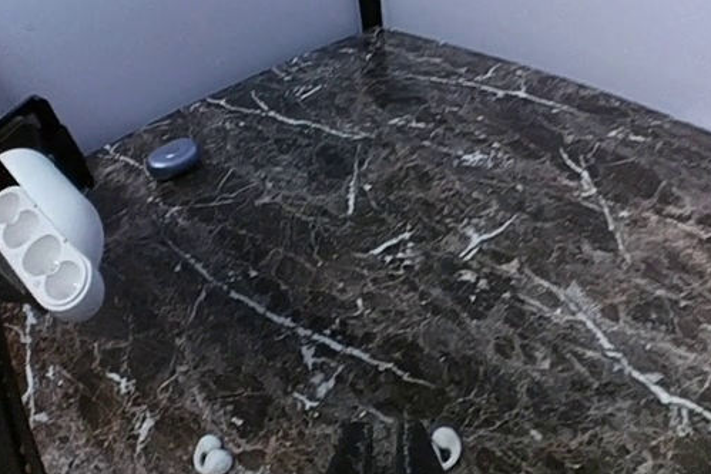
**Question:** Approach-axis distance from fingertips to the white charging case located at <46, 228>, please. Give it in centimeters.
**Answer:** 6.3 cm from the fingertips.

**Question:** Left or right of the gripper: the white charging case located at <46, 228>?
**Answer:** Left, judging by the image.

